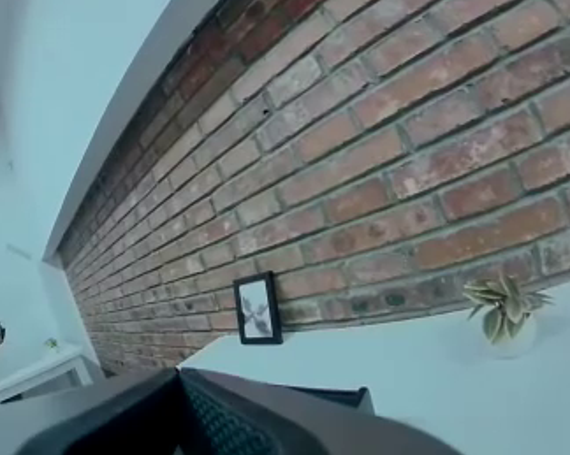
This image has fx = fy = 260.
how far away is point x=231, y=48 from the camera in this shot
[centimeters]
Looks like 50.1 centimeters.
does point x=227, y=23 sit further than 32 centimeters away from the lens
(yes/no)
yes
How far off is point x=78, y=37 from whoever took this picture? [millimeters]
539 millimeters.
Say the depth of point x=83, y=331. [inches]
That's 59.9 inches.
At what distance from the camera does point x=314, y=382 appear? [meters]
That's 0.371 meters.
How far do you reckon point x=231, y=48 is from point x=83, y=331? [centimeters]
I'd say 209.0 centimeters.
